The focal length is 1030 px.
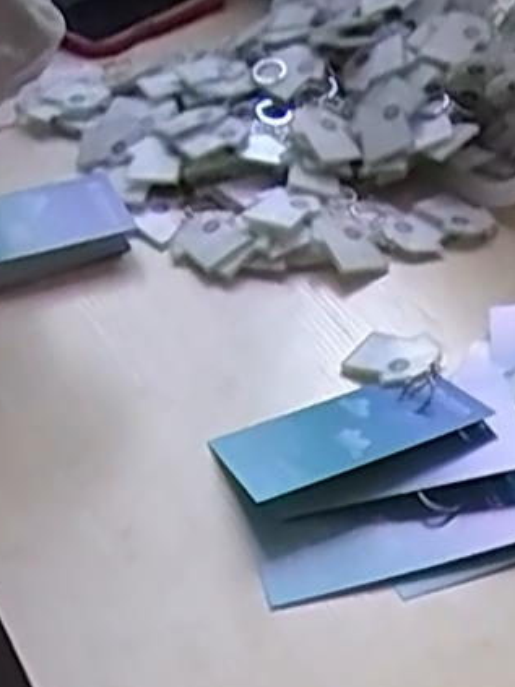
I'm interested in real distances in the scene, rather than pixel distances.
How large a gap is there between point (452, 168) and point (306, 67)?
16.3 cm

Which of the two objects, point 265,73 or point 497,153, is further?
point 265,73

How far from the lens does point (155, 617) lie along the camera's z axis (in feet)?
1.549

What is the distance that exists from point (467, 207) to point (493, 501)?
0.298m

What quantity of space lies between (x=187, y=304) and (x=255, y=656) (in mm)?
281

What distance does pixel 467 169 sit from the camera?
75.7cm

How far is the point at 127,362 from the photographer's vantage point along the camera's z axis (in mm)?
638

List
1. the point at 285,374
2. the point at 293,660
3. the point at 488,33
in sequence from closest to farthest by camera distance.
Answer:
1. the point at 293,660
2. the point at 285,374
3. the point at 488,33

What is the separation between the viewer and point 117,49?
1.007m

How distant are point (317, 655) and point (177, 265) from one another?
333mm

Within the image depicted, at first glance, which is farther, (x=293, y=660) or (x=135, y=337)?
(x=135, y=337)

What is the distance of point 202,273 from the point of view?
70.1 cm

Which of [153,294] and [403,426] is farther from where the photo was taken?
[153,294]

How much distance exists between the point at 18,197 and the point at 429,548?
1.348 ft

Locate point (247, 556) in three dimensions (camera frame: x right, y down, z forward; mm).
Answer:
(-5, 105, 500)

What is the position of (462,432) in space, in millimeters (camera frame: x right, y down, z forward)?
(106, 46, 525)

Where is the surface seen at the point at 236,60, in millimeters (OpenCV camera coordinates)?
(-15, -224, 879)

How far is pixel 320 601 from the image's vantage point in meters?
0.474

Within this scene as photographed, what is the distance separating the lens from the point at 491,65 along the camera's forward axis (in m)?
0.767

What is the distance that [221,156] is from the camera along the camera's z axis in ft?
2.589

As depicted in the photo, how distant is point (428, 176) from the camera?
0.758 meters

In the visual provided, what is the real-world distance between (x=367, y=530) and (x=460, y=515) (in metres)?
0.048

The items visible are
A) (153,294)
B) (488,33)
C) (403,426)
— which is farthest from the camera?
(488,33)
